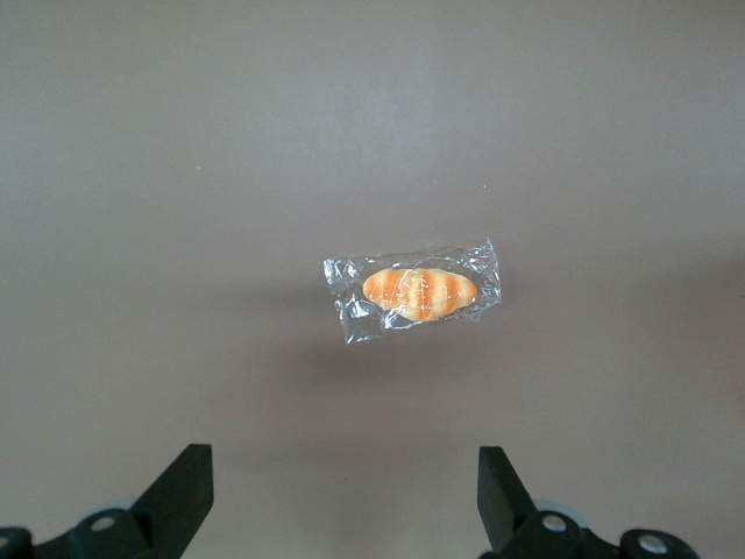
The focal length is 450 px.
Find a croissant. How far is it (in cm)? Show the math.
Position in the image: (420, 294)
Opposite edges: (364, 293), (475, 296)
Size in pixels = sqrt((475 - 364)^2 + (296 - 293)^2) = 111 px
Physical size ≈ 13.0 cm
Distance from the camera = focal length * physical size / size in pixels = 450 * 13.0 / 111 = 52.7 cm
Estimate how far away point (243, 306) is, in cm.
55.8
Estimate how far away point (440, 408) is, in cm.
58.5
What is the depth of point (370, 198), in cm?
53.3
